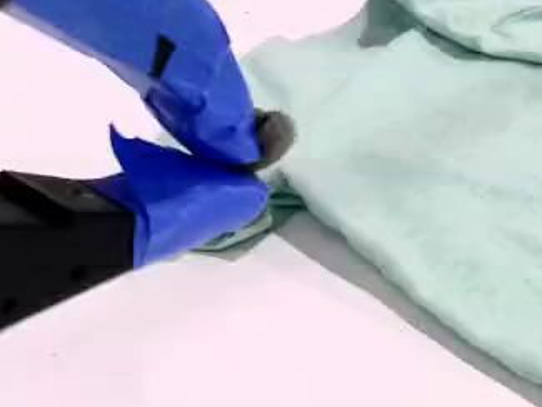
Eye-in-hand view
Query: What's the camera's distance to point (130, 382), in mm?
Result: It's about 162 mm away.
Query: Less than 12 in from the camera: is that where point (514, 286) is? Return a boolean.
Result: true
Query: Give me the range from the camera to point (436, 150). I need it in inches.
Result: Looks like 8.6 in.
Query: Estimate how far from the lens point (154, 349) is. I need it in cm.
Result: It's about 17.0 cm away.
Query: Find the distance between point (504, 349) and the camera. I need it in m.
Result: It's 0.144 m away.
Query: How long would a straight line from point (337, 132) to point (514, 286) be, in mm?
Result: I get 98 mm.
